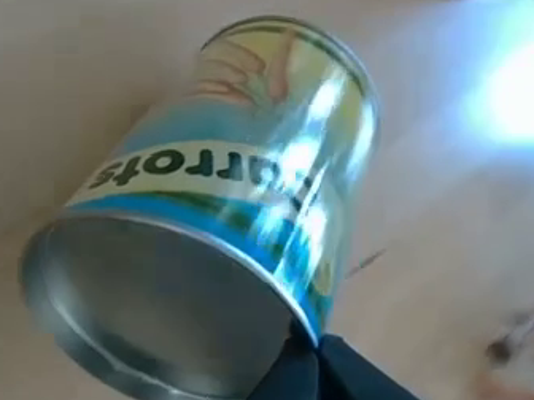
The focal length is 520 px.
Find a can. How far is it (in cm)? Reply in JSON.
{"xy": [150, 300], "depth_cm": 13.4}
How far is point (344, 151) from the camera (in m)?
0.135
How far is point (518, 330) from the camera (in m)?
0.361
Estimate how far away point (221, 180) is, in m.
0.104
